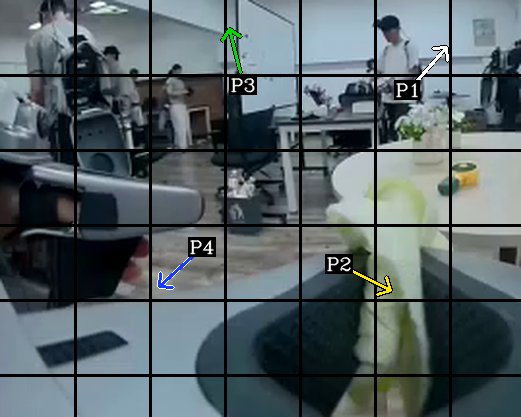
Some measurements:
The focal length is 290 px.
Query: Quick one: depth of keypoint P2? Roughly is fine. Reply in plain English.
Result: Relative to the camera, keypoint P2 sits at a depth of 0.1 metres.
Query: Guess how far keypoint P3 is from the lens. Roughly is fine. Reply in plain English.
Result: Along the camera's viewing axis, keypoint P3 is 5.5 metres out.
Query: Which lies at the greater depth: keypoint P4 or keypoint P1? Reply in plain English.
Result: Of keypoint P4 and keypoint P1, the camera is farther from keypoint P1.
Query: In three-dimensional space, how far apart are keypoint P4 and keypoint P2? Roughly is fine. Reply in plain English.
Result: The 3D distance between keypoint P4 and keypoint P2 comes to 2.1 metres.
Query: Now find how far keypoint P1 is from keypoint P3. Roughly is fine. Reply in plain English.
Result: Measured in 3D, the distance from keypoint P3 to keypoint P1 is 4.4 metres.
